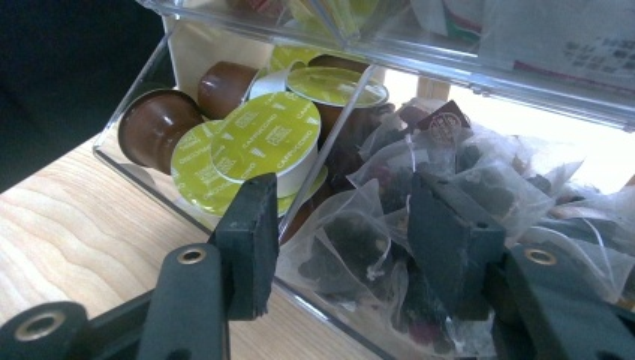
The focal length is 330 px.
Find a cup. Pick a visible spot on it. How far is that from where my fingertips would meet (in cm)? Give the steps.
Where the fingertips would meet: at (342, 198), depth ≈ 11.2 cm
Cup: at (159, 116), depth ≈ 18.3 cm
Ahead = object depth − fingertip depth = 18.3 − 11.2 = 7.1 cm
Right of the fingertips ≈ -9.7 cm
Down from the fingertips ≈ -4.2 cm
Straight-line distance = √(ahead² + right² + down²) = √(7.1² + (-9.7)² + (-4.2)²) = 12.7 cm
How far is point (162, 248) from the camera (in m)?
0.226
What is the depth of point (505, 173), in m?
0.115
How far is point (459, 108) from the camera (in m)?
0.150
